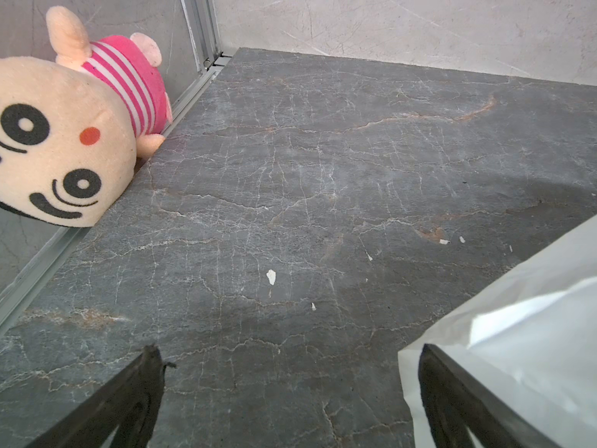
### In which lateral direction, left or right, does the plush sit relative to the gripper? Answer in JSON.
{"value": "left"}

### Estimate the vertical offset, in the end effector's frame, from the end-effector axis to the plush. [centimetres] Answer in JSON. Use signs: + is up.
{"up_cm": 6.1}

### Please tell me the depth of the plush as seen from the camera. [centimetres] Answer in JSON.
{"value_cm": 16.5}

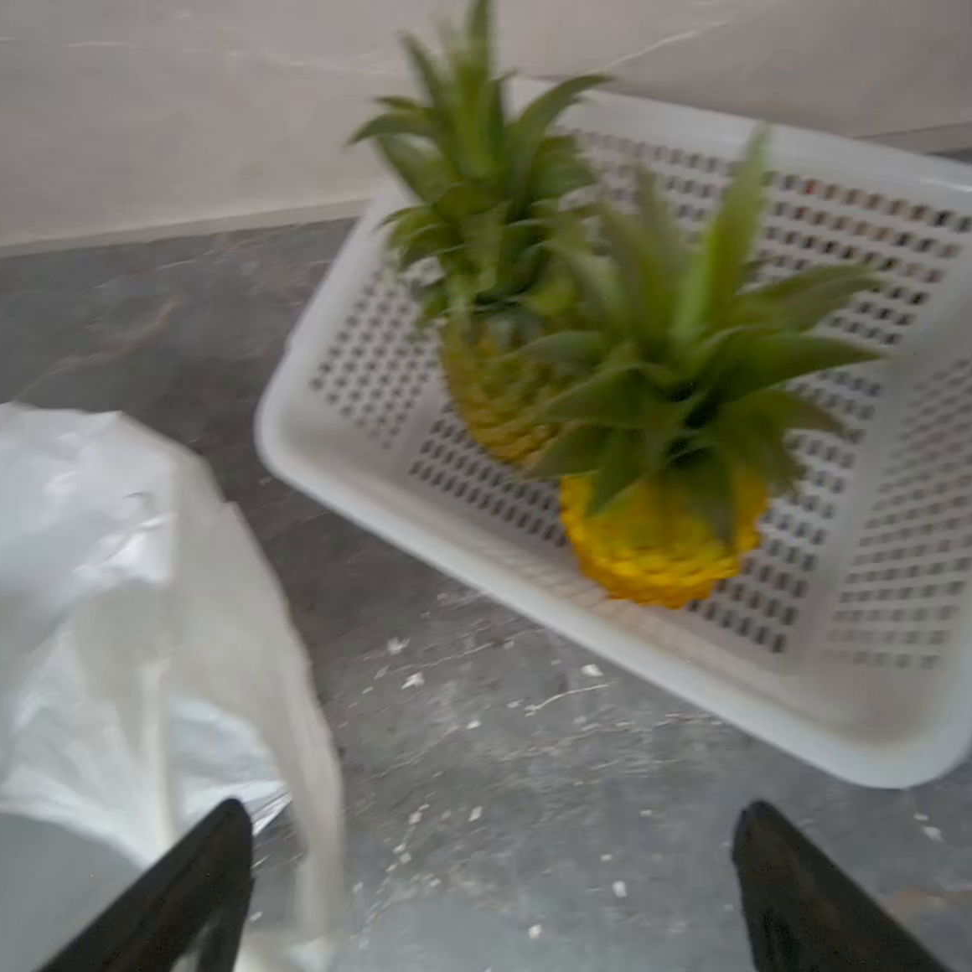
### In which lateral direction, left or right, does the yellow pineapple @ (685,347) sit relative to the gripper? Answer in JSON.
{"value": "right"}

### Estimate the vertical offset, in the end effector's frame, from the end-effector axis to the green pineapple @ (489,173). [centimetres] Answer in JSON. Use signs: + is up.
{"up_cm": 9.7}

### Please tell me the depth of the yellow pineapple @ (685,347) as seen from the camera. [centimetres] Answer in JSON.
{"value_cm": 17.8}

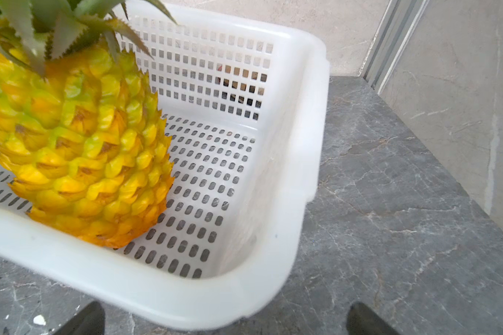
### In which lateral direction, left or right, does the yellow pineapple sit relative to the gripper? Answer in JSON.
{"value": "left"}

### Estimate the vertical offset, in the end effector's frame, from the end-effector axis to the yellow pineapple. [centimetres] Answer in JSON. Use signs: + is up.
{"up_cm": 6.6}

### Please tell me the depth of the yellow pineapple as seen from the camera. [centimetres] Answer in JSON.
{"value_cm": 11.4}

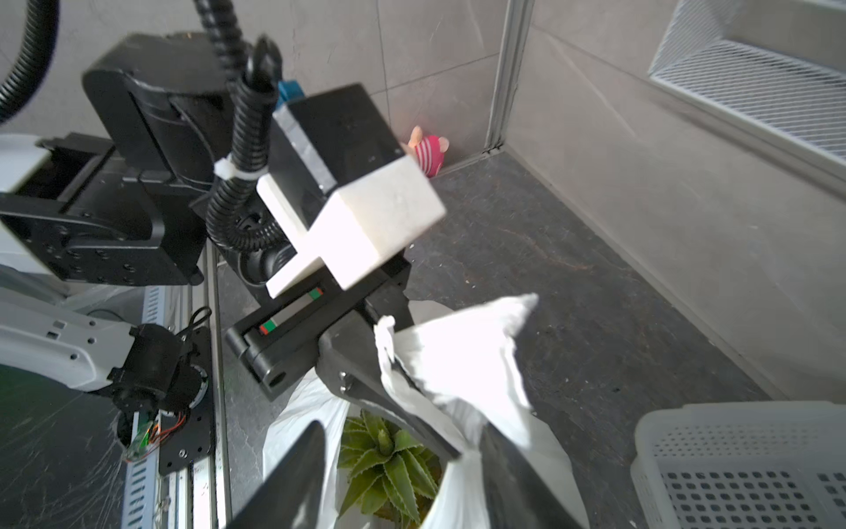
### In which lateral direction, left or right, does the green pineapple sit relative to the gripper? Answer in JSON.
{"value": "left"}

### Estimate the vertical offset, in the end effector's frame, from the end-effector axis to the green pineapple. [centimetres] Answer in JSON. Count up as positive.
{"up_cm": -16.3}

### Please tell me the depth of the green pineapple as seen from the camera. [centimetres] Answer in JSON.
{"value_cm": 24.5}

